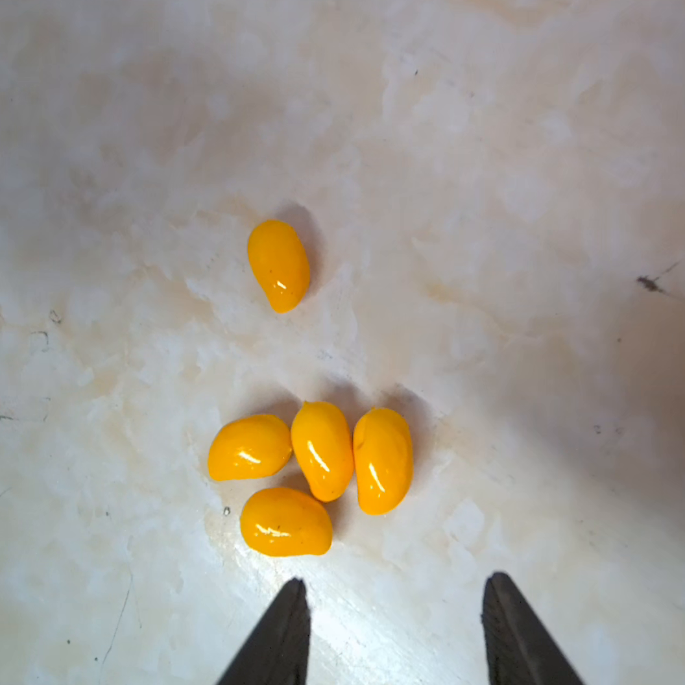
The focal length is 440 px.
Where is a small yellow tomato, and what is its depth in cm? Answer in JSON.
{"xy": [285, 522], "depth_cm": 17.8}
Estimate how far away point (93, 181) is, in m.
0.25
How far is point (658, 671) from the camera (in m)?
0.16
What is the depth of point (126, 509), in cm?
21.7
